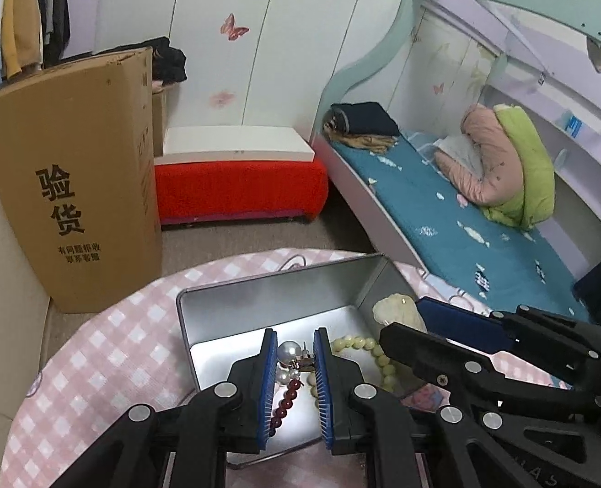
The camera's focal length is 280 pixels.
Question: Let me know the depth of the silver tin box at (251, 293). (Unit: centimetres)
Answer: Roughly 16.8 cm from the viewpoint.

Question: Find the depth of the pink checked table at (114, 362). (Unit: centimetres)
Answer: Looks like 16.0 cm.

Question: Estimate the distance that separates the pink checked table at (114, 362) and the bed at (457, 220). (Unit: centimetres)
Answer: Best guess: 120.1 cm.

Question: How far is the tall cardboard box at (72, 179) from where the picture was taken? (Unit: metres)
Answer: Estimated at 0.526 m.

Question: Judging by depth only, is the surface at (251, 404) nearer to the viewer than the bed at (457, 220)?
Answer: Yes

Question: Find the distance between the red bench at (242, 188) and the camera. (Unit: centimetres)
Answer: Roughly 117.6 cm from the viewpoint.

